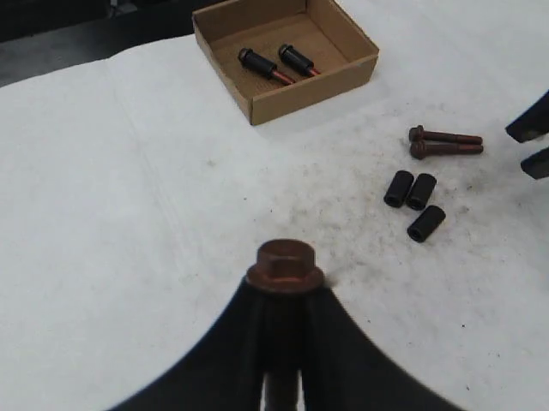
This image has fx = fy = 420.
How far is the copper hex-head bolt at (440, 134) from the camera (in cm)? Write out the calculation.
Physical span ≈ 7.1 cm
Edge pixels: (409, 133), (478, 136)
Apparent span = √((478 − 409)² + (136 − 133)²) = 69 px
Depth = focal length × physical span / apparent span = 420 × 7.1 / 69 = 43.2 cm
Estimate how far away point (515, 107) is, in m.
0.476
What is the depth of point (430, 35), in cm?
54.0
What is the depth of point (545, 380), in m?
0.319
